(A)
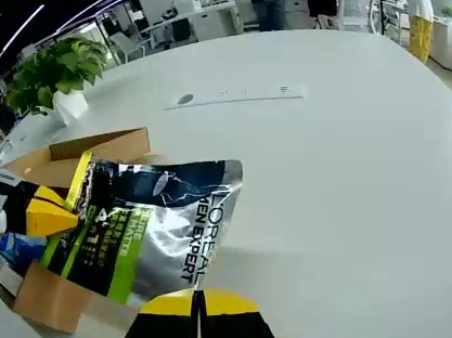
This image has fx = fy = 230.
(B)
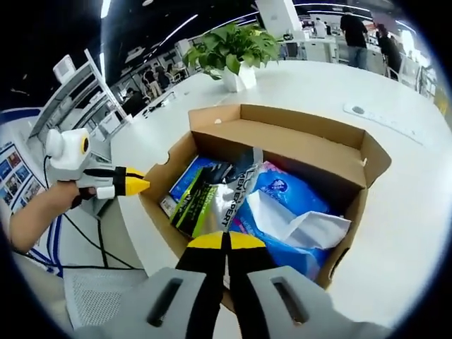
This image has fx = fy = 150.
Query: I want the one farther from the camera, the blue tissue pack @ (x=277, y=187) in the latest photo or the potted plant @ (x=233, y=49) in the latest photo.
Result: potted plant
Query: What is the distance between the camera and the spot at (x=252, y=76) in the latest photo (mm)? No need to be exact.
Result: 541
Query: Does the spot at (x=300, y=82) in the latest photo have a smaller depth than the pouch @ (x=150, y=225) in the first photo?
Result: no
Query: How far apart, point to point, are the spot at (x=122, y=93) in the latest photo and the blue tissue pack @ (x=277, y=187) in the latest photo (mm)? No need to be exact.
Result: 6969
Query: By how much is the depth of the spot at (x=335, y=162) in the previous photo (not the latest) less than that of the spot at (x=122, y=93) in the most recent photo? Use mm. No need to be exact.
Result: 4302
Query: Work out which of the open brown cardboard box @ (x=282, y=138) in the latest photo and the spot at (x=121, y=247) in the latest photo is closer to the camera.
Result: open brown cardboard box @ (x=282, y=138) in the latest photo
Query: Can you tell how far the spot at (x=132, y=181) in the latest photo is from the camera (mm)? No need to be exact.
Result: 208
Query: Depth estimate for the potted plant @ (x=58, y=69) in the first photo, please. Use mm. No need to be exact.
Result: 500
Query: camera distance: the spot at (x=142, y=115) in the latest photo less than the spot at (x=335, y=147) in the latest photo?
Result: no
